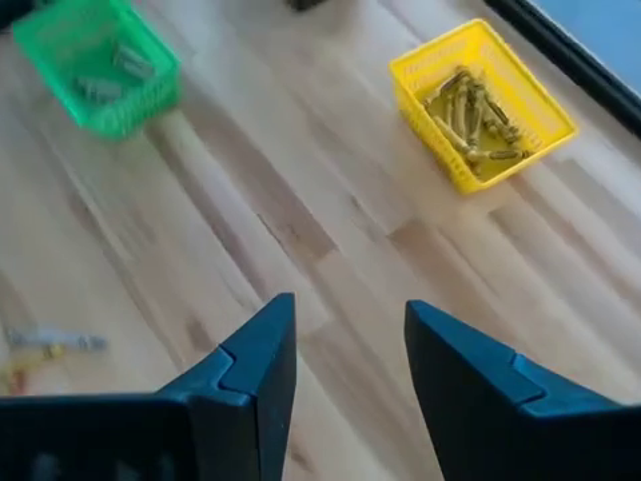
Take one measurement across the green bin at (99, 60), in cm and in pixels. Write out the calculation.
Real size ≈ 11.5 cm
Edges: (53, 92), (147, 26)
Size in pixels = √((147 - 53)² + (92 - 26)²) = 115 px
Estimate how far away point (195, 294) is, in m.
0.41
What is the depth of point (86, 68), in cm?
48.5
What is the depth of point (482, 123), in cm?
44.8
